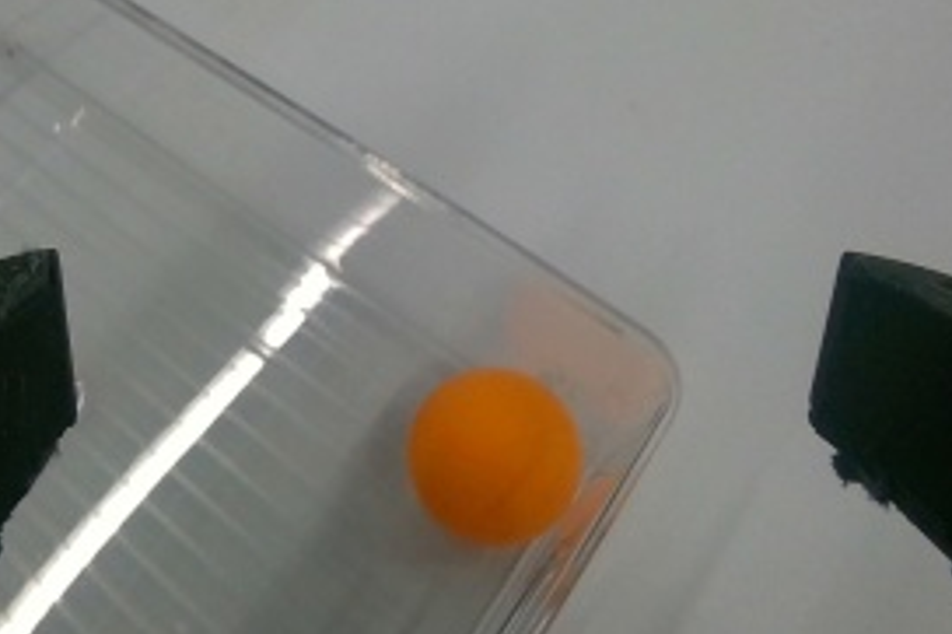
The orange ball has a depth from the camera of 7 inches.
